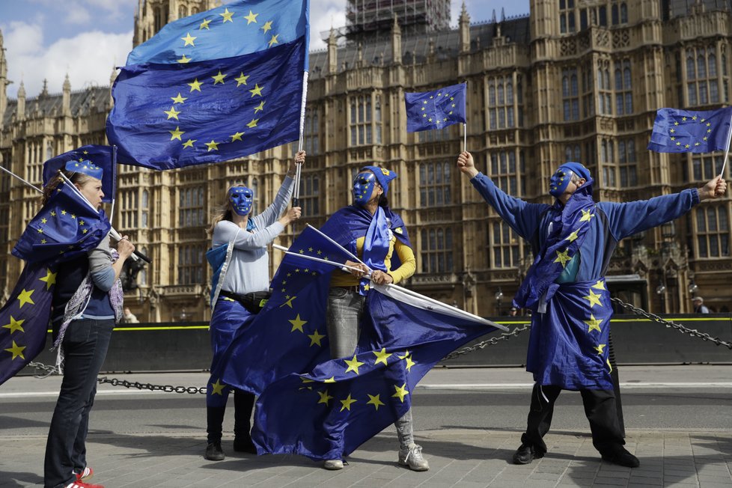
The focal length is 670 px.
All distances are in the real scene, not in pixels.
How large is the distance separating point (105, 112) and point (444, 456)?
42900 millimetres

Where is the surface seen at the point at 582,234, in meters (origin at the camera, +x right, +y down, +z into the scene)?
(1.55, -0.07, 4.83)

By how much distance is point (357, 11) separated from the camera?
44.9 metres

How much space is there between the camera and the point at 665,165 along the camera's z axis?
1164 inches

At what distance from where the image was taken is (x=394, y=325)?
4.96 metres

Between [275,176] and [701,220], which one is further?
[275,176]

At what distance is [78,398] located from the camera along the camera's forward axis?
401 cm

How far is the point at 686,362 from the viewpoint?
14633 mm

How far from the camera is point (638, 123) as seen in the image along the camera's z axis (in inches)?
1200

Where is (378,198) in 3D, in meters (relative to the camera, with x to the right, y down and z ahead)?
(0.10, -0.35, 5.28)

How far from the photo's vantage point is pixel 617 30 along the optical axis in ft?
102

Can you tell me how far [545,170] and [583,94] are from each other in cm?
396

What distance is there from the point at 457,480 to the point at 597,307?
158cm

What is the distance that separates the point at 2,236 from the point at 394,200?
2866 cm

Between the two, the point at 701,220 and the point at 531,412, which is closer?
the point at 531,412

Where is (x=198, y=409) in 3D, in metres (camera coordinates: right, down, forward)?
(-2.11, 2.09, 8.48)

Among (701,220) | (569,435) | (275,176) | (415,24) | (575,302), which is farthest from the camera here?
(415,24)

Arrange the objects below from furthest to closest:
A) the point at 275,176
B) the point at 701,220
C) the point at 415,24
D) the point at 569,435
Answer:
the point at 415,24, the point at 275,176, the point at 701,220, the point at 569,435

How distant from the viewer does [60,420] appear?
3.95 metres

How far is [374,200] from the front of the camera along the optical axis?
5223 mm

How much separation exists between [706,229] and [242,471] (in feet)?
94.2

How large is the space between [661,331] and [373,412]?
11.8 meters

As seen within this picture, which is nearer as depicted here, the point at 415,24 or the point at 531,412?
the point at 531,412
